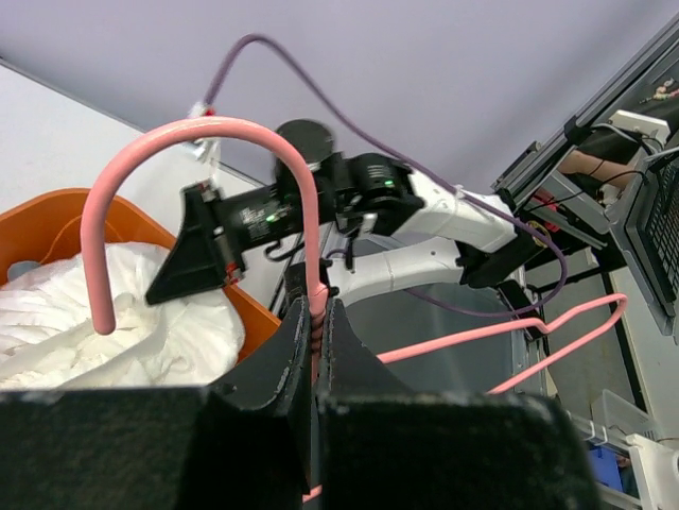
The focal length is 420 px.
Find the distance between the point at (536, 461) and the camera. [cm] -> It's about 3.0 cm away.
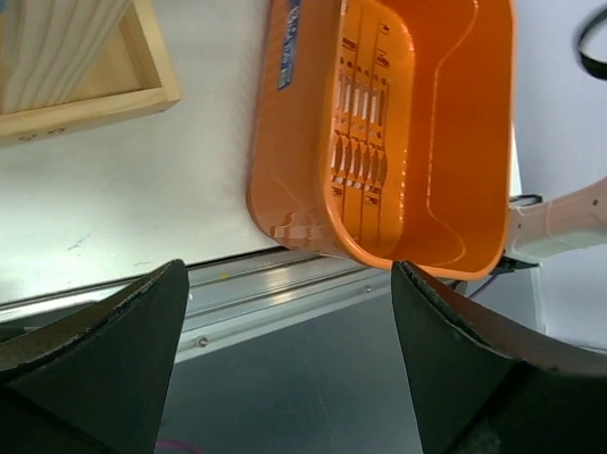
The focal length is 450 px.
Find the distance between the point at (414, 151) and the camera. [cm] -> It's about 62.5 cm away.
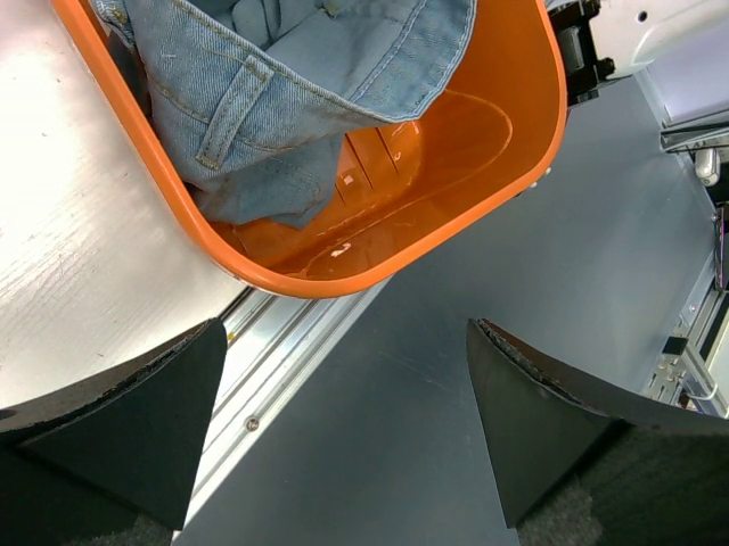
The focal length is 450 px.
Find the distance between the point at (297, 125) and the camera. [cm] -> It's about 21.5 cm away.
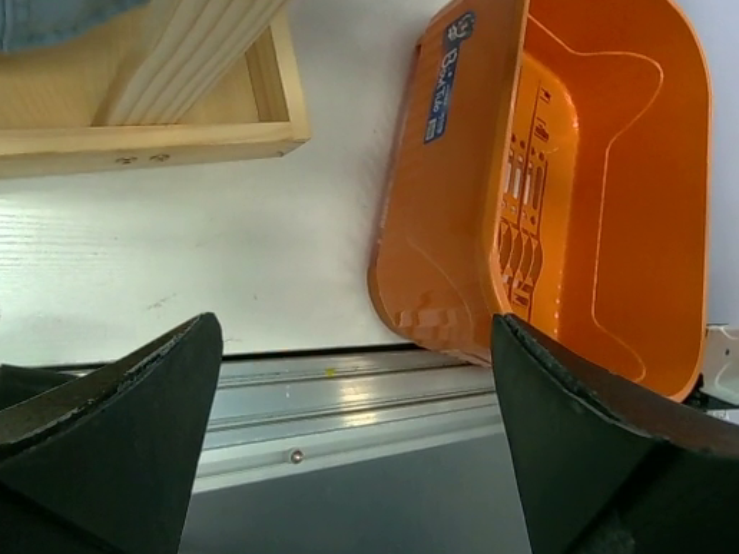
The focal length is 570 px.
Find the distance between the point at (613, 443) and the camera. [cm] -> It's about 7.5 cm away.
